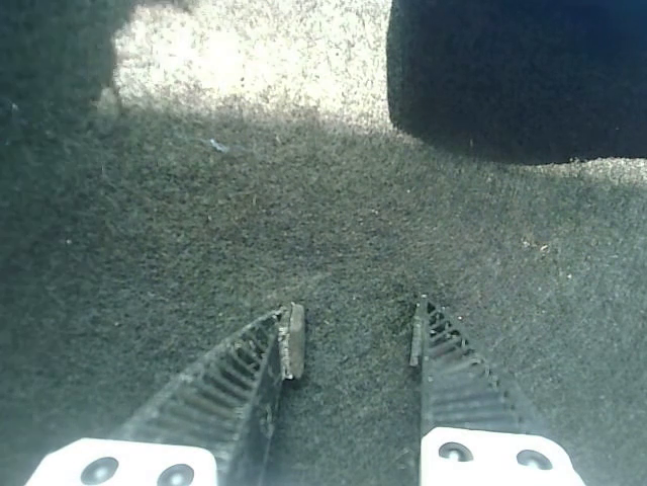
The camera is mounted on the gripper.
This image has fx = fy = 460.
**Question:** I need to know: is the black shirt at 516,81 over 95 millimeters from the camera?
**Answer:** Yes.

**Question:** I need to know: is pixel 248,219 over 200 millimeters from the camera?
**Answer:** No.

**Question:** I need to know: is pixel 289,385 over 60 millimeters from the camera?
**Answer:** Yes.

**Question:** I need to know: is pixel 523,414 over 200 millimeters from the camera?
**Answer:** No.

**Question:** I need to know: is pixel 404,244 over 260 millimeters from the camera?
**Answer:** No.

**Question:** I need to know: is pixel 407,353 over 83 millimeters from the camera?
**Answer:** Yes.

